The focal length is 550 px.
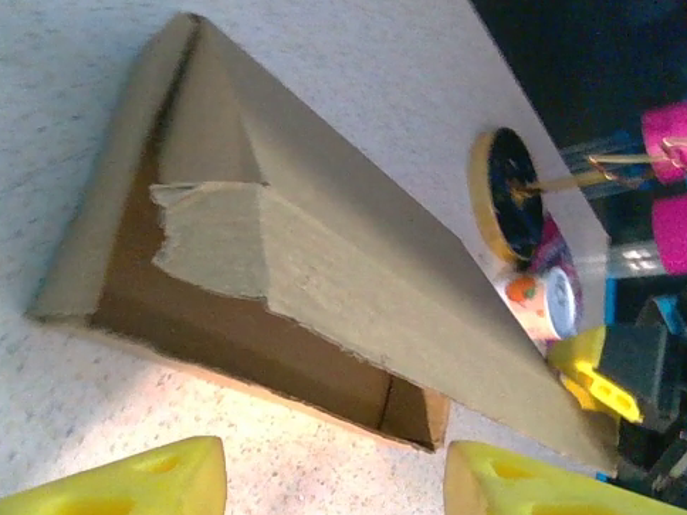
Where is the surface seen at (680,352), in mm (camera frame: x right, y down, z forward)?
(203, 57, 335)

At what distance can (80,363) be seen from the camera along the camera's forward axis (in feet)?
0.860

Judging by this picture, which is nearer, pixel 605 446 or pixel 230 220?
pixel 230 220

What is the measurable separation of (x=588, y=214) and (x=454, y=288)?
68.9cm

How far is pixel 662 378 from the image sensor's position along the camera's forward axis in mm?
319

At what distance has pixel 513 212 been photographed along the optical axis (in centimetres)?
62.1

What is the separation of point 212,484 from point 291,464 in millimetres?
288

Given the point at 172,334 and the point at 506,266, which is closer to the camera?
the point at 172,334

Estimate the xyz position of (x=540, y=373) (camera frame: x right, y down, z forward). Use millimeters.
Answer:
(108, 64, 307)

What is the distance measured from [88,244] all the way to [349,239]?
0.121 meters

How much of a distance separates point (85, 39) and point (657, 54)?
64.1 centimetres

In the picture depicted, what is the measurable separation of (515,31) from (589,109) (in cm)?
16.2

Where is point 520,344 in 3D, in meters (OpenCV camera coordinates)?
(0.103, 0.051, 0.324)

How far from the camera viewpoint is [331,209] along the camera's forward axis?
21.0cm

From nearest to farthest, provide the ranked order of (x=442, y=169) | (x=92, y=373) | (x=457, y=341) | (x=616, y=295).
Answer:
(x=457, y=341)
(x=92, y=373)
(x=442, y=169)
(x=616, y=295)

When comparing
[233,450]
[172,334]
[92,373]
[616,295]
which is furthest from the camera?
[616,295]

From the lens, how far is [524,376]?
11.15 inches

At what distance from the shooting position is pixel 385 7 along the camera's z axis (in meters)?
0.513

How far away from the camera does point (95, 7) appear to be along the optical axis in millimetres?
293

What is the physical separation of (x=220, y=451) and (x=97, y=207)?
7.82 inches

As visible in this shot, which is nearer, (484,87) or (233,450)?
(233,450)

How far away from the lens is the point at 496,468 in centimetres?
7.8

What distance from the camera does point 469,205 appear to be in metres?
0.587
